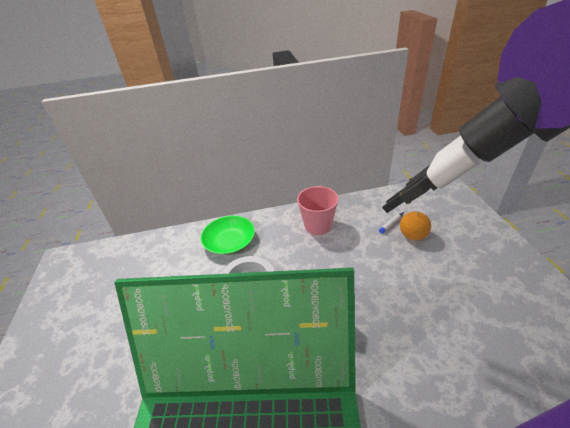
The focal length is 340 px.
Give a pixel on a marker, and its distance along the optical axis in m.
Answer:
(390, 222), 0.733 m

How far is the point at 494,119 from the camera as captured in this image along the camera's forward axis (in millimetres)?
356

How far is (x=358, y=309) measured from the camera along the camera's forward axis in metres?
0.589

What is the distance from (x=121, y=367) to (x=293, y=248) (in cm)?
37.0

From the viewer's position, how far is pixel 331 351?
45.8 centimetres

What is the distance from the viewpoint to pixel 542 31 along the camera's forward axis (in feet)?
0.978

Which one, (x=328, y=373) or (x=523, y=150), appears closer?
(x=328, y=373)

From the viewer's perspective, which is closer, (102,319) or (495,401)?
(495,401)

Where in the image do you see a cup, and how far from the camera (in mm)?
(318, 202), 759 mm

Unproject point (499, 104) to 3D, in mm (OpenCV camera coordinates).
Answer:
(225, -114, 354)

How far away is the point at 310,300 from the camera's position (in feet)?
1.431

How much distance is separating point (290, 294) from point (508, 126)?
12.12 inches

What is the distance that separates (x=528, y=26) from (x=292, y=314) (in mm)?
392

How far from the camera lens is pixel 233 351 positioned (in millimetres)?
463

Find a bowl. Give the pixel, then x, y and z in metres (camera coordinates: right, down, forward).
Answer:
(227, 235), at (-0.128, 0.047, 0.754)

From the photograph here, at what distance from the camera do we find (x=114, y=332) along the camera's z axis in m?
0.591

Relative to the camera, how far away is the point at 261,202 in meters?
1.240

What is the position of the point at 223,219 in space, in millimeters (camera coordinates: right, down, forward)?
(-140, 12, 771)

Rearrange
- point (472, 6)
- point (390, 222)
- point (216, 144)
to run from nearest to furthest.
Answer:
point (390, 222) < point (216, 144) < point (472, 6)

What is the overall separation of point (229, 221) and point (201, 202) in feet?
1.479
